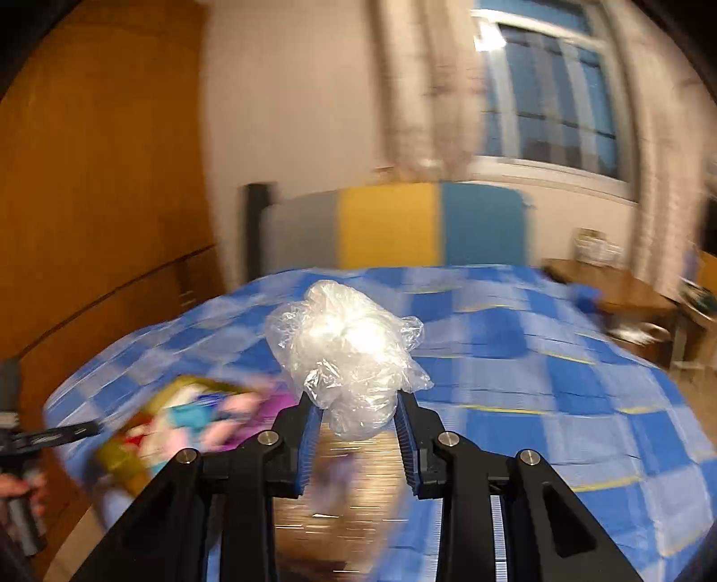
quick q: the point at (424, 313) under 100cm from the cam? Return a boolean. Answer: true
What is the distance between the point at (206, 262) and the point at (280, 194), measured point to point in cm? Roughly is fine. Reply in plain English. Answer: Straight line: 59cm.
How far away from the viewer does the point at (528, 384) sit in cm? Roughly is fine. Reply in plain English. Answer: 44cm or so.
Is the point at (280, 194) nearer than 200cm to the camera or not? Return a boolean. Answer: true
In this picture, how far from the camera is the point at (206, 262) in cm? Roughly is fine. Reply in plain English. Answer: Around 142cm.
